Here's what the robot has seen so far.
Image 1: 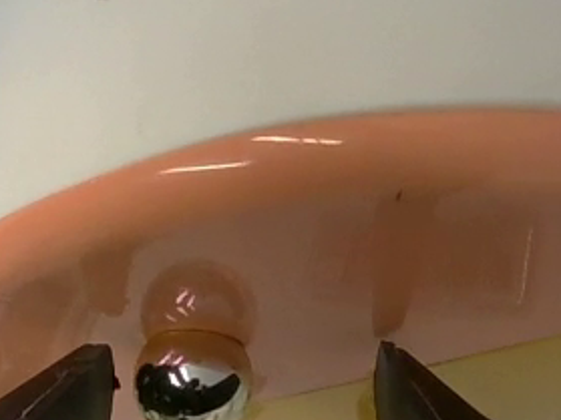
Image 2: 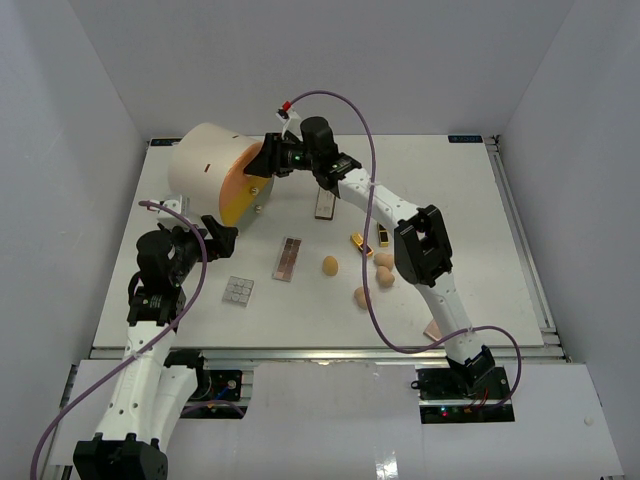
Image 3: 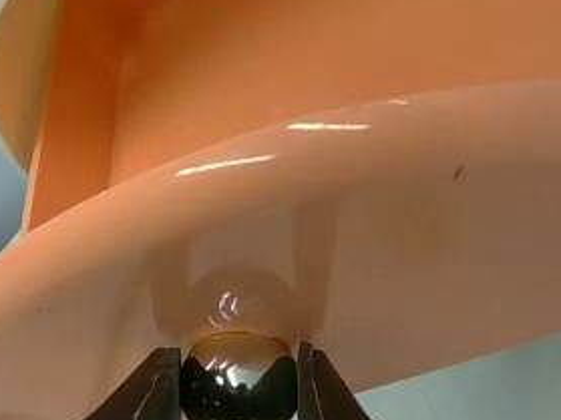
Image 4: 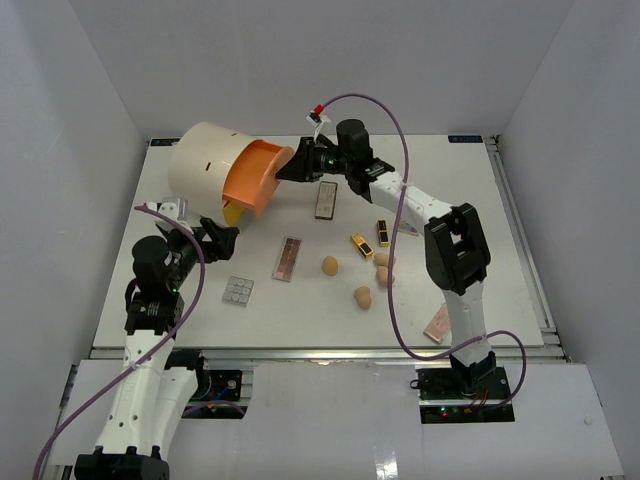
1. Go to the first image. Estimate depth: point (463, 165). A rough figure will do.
10 centimeters
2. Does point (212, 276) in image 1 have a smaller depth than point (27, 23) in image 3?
Yes
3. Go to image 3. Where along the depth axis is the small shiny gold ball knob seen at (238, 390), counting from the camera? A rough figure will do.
14 centimeters
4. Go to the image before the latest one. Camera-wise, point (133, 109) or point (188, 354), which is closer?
Point (188, 354)
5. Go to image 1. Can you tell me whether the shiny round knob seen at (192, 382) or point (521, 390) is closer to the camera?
The shiny round knob seen at (192, 382)
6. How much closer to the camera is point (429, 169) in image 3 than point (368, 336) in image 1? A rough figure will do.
4 centimeters
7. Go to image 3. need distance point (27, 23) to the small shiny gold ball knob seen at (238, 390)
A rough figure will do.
13 centimeters
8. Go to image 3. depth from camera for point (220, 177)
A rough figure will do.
11 centimeters
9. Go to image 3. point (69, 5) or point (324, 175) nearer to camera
Point (324, 175)
